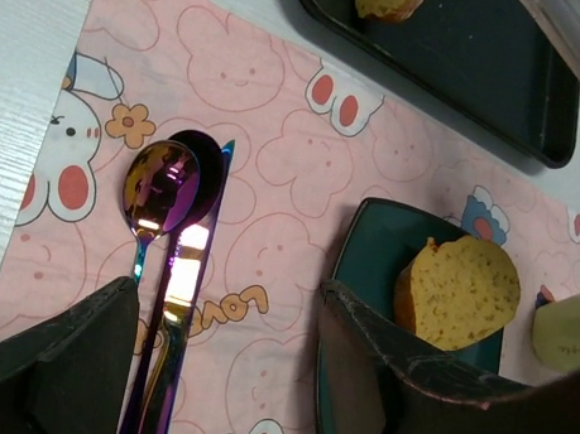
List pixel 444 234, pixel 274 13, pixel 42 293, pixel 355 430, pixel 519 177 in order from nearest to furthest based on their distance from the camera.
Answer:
pixel 355 430
pixel 42 293
pixel 274 13
pixel 444 234
pixel 519 177

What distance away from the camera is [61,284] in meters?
0.237

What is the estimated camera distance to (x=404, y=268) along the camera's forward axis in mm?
356

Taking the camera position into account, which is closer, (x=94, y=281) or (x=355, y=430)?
(x=355, y=430)

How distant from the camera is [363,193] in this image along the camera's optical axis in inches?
14.29

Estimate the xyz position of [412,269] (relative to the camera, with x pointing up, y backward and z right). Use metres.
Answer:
(-0.036, -0.342, 0.082)

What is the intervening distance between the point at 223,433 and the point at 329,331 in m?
0.184

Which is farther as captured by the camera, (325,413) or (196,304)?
(325,413)

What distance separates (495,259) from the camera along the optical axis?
1.263 feet

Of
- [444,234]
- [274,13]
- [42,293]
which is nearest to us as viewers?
[42,293]

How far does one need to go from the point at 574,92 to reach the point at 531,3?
0.850ft

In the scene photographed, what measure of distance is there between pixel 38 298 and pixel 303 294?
6.27 inches

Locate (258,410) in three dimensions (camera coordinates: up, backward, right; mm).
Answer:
(-117, -294, -19)

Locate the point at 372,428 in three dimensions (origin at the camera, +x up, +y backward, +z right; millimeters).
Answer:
(-36, -85, 14)

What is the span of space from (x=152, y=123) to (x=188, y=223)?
60mm

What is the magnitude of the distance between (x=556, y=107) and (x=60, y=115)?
474 mm

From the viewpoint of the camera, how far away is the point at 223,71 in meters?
0.305

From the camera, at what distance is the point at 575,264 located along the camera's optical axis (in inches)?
20.90

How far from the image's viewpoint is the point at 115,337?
0.118 metres

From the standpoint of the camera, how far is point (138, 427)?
25.0cm

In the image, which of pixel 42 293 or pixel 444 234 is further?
pixel 444 234

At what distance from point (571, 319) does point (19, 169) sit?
444mm

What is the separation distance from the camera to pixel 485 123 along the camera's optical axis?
0.436 metres
